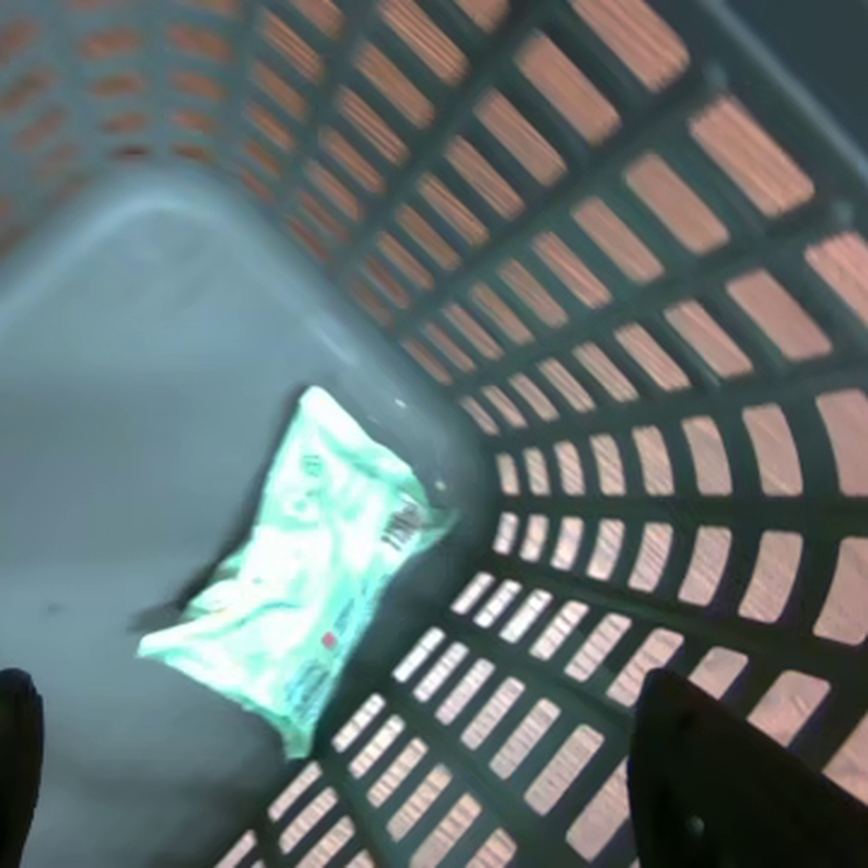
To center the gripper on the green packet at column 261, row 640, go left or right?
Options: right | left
left

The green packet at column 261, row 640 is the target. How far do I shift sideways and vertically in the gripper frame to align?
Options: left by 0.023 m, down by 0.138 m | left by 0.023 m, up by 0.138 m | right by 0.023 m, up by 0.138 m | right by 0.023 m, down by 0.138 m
left by 0.023 m, down by 0.138 m

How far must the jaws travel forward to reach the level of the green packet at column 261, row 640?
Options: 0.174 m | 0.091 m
0.174 m

